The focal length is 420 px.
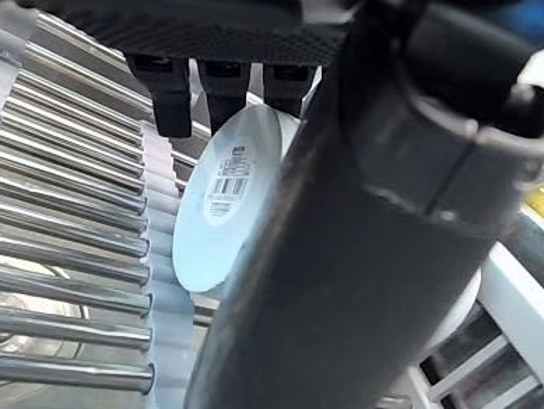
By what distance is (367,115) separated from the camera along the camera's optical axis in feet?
0.186

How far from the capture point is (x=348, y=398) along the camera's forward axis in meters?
0.080

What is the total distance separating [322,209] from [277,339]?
0.026m

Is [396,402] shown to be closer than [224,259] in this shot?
No

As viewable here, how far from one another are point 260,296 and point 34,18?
0.716ft

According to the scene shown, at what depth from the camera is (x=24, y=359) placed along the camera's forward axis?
117 millimetres

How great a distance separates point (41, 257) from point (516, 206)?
137 mm

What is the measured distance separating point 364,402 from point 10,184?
0.480ft

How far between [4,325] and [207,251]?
56mm

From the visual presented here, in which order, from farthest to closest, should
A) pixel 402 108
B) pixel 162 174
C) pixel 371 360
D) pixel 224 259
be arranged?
1. pixel 162 174
2. pixel 224 259
3. pixel 371 360
4. pixel 402 108

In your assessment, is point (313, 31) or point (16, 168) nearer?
point (313, 31)

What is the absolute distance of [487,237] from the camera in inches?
2.42

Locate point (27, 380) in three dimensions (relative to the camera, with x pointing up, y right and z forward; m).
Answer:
(-0.045, -0.063, 0.116)

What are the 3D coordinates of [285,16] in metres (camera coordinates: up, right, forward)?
(0.027, 0.002, 0.058)

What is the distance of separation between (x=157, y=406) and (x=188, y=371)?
1.4 centimetres

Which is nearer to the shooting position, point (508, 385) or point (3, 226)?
point (3, 226)

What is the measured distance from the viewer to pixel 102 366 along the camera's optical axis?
0.409 feet

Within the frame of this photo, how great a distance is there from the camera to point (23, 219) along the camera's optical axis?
0.493 ft

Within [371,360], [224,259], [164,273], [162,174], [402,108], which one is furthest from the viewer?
[162,174]

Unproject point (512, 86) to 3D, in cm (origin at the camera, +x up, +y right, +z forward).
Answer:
(1.7, 3.4, 5.8)

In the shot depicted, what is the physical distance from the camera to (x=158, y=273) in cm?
15.9

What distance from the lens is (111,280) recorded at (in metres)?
0.152

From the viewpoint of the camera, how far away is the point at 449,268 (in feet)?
0.212
